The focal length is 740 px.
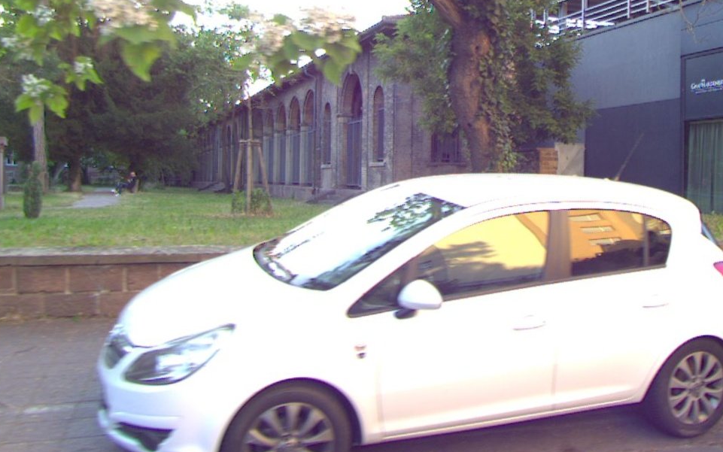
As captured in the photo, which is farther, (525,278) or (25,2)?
(25,2)

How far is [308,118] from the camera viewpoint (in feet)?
113

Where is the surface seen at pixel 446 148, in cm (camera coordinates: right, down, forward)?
(311, -271, 2656)

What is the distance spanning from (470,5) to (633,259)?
222 inches

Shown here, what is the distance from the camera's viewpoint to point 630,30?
19.8 meters

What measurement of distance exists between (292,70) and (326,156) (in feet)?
83.1

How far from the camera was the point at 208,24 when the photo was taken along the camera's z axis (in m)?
44.9

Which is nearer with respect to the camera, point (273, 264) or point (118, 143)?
point (273, 264)

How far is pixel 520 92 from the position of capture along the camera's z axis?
18.5 m

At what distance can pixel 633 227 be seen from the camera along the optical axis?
433 cm

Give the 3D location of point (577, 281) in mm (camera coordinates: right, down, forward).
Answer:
(1212, 300, 4093)

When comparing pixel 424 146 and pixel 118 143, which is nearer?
pixel 424 146

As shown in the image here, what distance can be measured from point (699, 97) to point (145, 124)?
108ft

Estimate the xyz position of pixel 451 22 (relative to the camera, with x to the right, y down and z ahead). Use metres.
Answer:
(1.16, -2.54, 9.38)

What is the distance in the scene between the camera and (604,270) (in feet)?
13.8

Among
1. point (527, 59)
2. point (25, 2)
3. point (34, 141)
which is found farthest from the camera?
point (34, 141)

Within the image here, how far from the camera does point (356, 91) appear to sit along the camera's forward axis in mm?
28915

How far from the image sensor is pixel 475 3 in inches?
361

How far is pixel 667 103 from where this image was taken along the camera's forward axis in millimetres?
18508

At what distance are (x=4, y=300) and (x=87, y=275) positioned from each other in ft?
2.29

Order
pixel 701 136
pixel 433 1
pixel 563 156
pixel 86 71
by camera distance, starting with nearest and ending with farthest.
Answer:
pixel 86 71
pixel 433 1
pixel 701 136
pixel 563 156

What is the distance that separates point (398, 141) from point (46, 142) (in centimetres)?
2716

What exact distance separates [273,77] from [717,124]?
18903 millimetres
